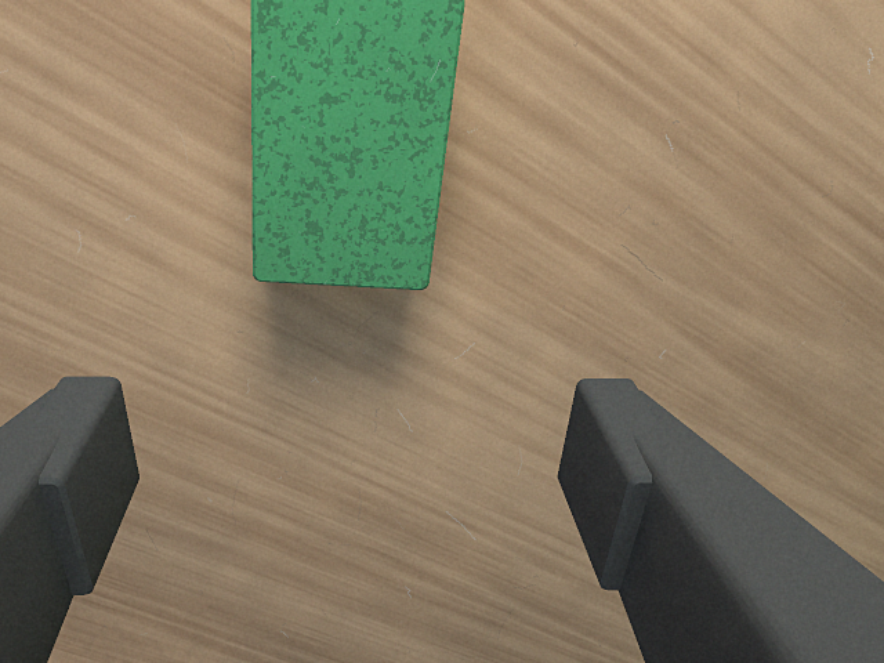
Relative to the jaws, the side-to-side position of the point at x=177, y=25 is 5.4 centimeters left.
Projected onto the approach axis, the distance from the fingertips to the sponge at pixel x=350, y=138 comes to 12.1 centimeters.
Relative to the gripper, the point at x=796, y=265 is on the right.
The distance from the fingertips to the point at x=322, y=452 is 19.6 centimeters.
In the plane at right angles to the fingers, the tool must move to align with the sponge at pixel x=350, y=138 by 0.1 centimeters left and 1.2 centimeters up.
